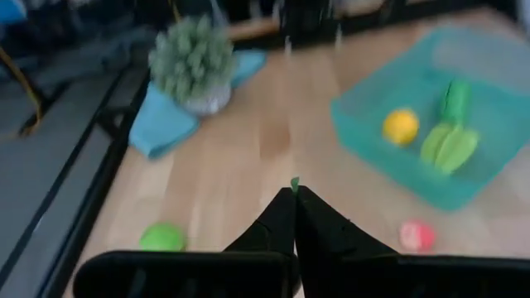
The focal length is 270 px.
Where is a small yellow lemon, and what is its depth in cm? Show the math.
Pixel: (402, 122)
Edges: (383, 127), (418, 127)
Apparent size = 418 - 383 = 35 px
Real size ≈ 4.2 cm
Depth = focal length × real size / apparent size = 270 × 4.2 / 35 = 32.4 cm
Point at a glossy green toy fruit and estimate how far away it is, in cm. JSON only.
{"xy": [451, 141], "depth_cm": 29.6}
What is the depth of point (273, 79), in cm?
52.0
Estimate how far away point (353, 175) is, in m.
0.344
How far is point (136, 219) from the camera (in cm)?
36.5
